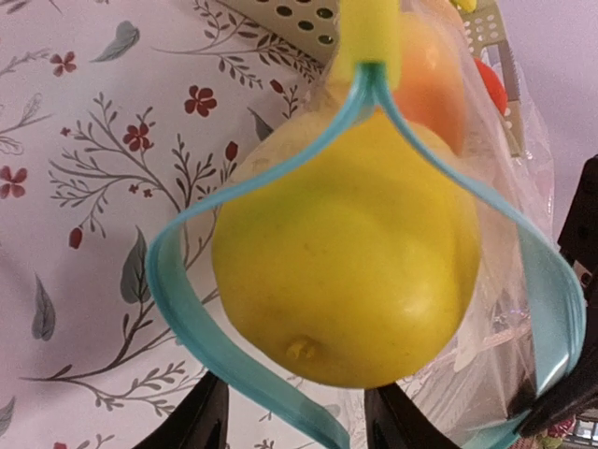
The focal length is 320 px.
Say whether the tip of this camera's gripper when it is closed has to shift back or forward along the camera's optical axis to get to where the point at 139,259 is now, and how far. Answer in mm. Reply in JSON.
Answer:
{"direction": "forward", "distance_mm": 30}

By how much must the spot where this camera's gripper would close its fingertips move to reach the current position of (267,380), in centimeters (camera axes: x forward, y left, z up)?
(0.5, 1.0, -0.2)

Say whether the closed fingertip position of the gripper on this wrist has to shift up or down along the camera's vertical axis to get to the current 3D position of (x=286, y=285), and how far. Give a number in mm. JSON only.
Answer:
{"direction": "up", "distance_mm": 36}

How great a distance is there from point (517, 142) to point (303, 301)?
0.26 meters

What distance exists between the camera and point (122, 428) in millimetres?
110

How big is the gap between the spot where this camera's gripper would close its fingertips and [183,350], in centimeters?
6.6

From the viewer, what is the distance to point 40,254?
9.7 centimetres

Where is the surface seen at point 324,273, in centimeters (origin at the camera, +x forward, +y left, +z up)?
(7.1, -0.6, -1.2)

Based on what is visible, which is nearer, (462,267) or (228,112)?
(462,267)

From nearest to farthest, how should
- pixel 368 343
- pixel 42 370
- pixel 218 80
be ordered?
1. pixel 368 343
2. pixel 42 370
3. pixel 218 80

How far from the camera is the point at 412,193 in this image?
0.07 m

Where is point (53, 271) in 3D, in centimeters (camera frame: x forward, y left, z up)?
(10.0, 9.6, -2.0)

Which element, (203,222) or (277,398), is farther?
(203,222)

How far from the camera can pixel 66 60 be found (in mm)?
101

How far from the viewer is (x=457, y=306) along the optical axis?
0.07 metres

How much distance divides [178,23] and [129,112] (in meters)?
0.06

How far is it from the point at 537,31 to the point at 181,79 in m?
0.62

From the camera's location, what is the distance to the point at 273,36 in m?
0.17

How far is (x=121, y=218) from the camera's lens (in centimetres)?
11.9

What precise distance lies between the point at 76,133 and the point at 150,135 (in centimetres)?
3.4

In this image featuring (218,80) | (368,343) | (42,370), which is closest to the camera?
(368,343)

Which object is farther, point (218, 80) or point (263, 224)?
point (218, 80)

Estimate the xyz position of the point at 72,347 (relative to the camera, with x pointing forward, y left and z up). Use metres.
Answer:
(0.102, 0.092, -0.052)

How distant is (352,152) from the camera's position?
0.262 ft

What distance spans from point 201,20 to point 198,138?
67 mm

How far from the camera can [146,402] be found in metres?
0.12

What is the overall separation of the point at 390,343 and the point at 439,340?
0.01 metres
